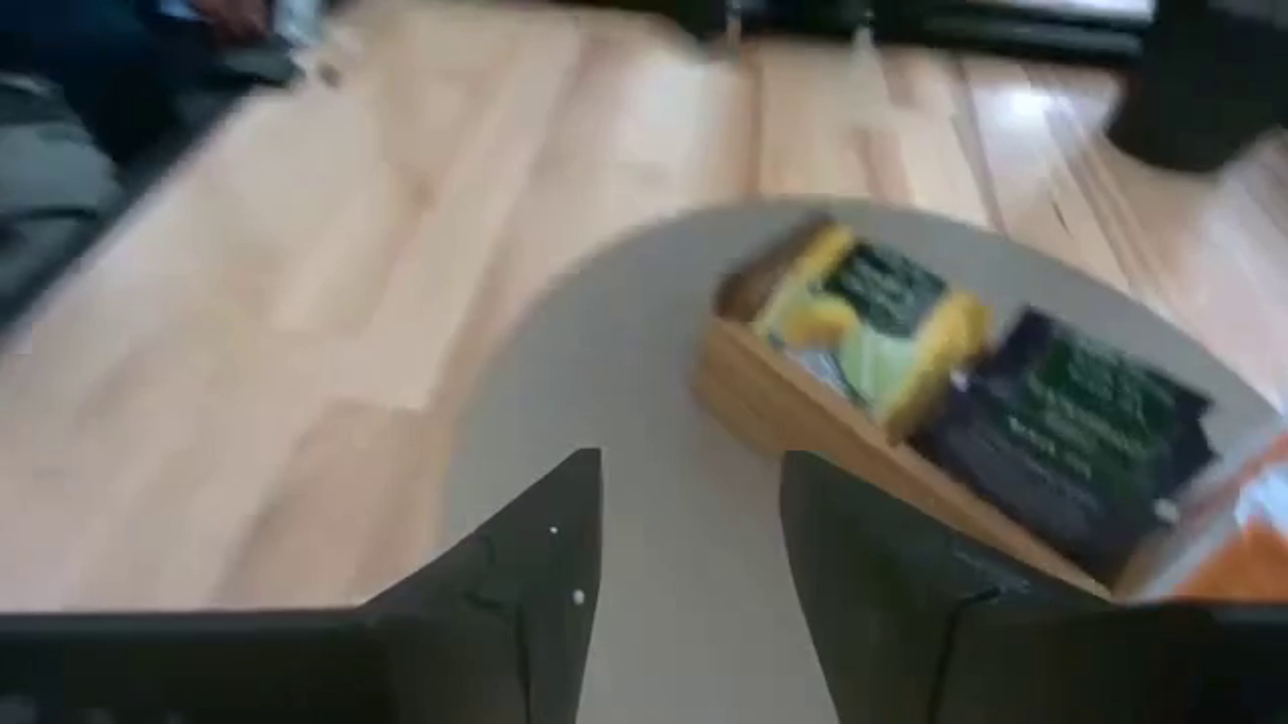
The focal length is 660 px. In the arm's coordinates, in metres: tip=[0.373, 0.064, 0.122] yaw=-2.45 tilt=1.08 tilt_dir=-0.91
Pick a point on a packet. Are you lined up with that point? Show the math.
Packet: at (866, 318)
Going straight down, the gripper lands at: (647, 697)
Error right in the image ≈ 0.083 m
Error up in the image ≈ 0.124 m
Image right, in the arm's axes = (cos(yaw), sin(yaw)) = (cos(-2.45), sin(-2.45)) = (-0.770, -0.638)
Image up, in the arm's axes = (-sin(yaw), cos(yaw)) = (0.638, -0.770)
Move = error right × image right + error up × image up = 0.083 × (-0.770, -0.638) + 0.124 × (0.638, -0.770) = (0.015, -0.148) m
Target = tip + move = (0.373, 0.064) + (0.015, -0.148) = (0.388, -0.084) m
Length of the move = √(0.015² + (-0.148)²) = 0.149 m
Lined up (within 0.02 m)? 0.149 ≥ 0.02, so no
